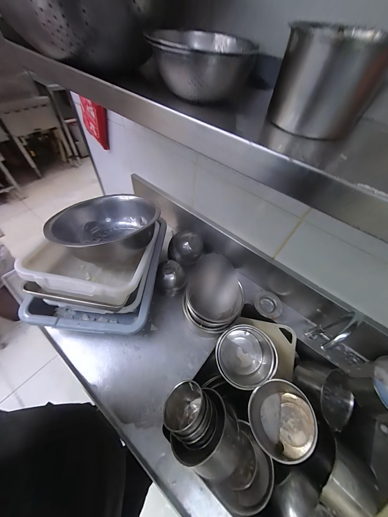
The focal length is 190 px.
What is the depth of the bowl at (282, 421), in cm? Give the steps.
Edges: (282, 379), (282, 464)
Real span ≈ 24.6 cm
Apparent span = 464 − 379 = 85 px
Distance from the camera = focal length × real span ÷ apparent span = 190 × 24.6 ÷ 85 = 55.0 cm
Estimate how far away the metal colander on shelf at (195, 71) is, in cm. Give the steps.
Edges: (145, 36), (259, 48)
Real span ≈ 20.4 cm
Apparent span = √((259 − 145)² + (48 − 36)²) = 115 px
Distance from the camera = focal length × real span ÷ apparent span = 190 × 20.4 ÷ 115 = 33.7 cm
